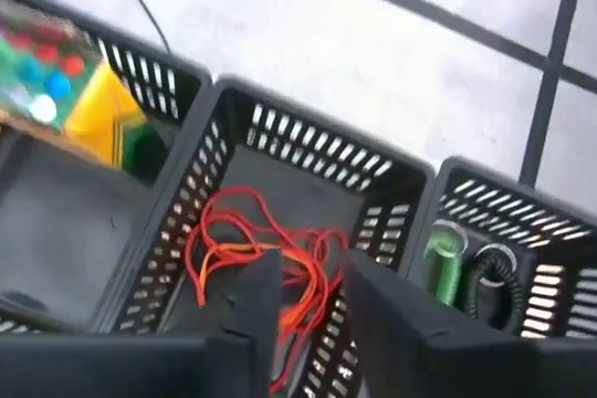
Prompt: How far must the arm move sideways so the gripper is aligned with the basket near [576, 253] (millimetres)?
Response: 152 millimetres right

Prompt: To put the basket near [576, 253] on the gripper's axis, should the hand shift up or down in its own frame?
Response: down

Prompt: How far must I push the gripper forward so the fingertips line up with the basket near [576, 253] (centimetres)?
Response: 7.8 centimetres

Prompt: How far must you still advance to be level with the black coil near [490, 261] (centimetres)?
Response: 9.1 centimetres

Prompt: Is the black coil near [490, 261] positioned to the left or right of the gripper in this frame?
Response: right

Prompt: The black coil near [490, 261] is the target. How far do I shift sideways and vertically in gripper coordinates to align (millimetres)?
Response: 113 millimetres right, then 53 millimetres down

